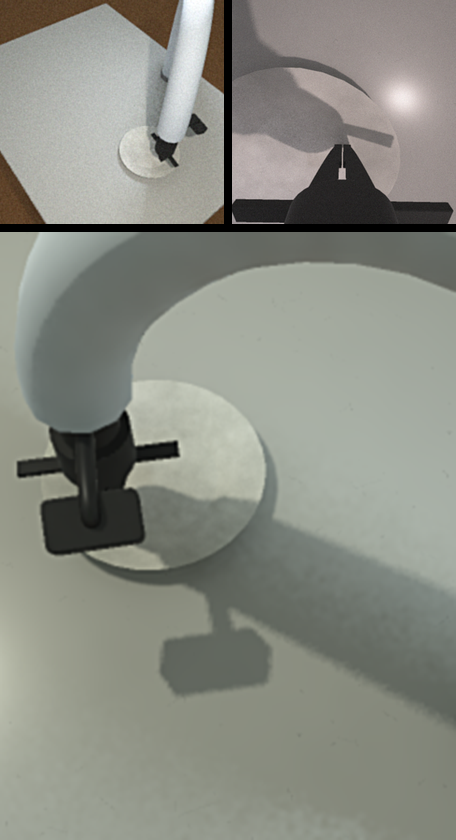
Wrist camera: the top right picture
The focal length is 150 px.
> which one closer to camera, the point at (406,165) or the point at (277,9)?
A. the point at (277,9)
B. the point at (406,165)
A.
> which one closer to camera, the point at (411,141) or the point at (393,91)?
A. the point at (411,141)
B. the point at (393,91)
B.
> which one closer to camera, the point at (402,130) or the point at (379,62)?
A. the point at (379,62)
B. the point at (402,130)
A.
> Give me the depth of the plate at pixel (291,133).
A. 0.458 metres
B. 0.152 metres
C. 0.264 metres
B.
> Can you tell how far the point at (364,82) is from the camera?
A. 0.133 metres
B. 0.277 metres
A.
